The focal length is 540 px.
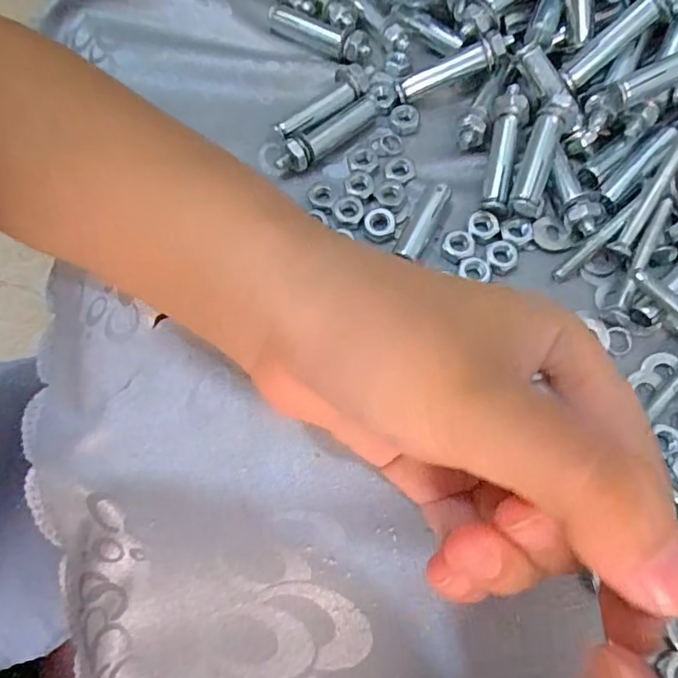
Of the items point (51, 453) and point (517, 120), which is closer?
point (51, 453)

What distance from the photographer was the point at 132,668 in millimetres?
176

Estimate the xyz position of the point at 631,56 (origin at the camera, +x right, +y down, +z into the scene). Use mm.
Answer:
(125, -120, 232)

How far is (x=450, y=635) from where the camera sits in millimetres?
178

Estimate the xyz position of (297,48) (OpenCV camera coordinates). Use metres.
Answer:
(-0.020, -0.143, 0.268)

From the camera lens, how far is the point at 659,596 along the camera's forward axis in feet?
0.320

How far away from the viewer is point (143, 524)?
0.188 metres

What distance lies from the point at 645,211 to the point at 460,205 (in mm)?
73

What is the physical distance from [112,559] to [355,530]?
0.084m

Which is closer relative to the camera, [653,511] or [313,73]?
[653,511]

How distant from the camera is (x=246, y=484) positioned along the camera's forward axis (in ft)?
0.634

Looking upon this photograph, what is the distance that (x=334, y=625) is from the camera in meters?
0.180

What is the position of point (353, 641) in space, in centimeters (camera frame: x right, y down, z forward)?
(0.5, 9.9, 17.8)

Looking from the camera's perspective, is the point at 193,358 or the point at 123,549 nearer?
the point at 123,549

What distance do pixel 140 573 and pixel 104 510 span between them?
2.6cm

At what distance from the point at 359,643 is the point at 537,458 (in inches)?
4.46

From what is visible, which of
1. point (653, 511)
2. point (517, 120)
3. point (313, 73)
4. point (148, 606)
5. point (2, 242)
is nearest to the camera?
point (653, 511)

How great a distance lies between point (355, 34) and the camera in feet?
0.843

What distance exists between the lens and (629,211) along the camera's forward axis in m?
0.222

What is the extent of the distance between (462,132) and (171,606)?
0.220m

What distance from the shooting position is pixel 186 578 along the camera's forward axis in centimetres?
18.4

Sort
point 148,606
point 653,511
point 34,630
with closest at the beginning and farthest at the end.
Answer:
point 653,511, point 148,606, point 34,630
